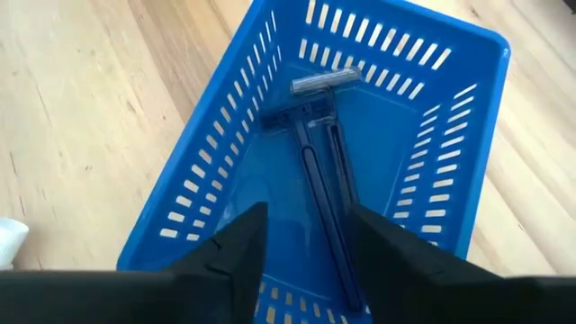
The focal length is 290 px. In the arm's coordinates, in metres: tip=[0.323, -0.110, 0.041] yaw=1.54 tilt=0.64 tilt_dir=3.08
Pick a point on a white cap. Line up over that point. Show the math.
White cap: pixel (14, 229)
Where the gripper would land: (303, 224)
Error right in the image ≈ -0.141 m
Error up in the image ≈ -0.003 m
Image right, in the arm's axes = (cos(yaw), sin(yaw)) = (cos(1.54), sin(1.54)) = (0.031, 1.000)
Image up, in the arm's axes = (-sin(yaw), cos(yaw)) = (-1.000, 0.031)
Move = error right * image right + error up * image up = -0.141 * (0.031, 1.000) + (-0.003) * (-1.000, 0.031) = (-0.001, -0.141) m
New position = tip + move = (0.323, -0.110) + (-0.001, -0.141) = (0.322, -0.251) m
Length of the move = sqrt((-0.001)^2 + (-0.141)^2) = 0.141 m
Lined up before the move (within 0.02 m)? 0.141 >= 0.02, so no
